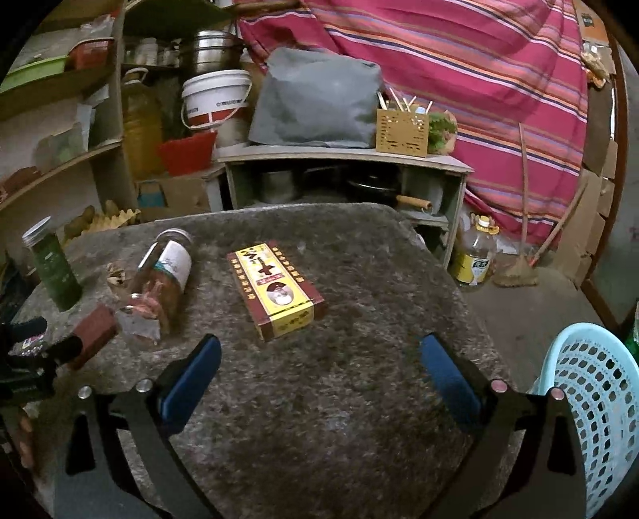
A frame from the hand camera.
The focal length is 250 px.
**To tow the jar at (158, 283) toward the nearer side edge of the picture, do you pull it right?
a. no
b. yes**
a.

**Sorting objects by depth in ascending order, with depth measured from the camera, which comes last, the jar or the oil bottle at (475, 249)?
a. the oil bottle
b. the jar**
a.

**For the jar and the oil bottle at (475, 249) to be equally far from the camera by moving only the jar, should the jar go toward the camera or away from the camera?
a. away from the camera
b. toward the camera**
a.

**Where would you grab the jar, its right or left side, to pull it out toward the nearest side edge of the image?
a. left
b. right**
a.

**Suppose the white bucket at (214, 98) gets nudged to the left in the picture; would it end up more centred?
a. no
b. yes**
a.

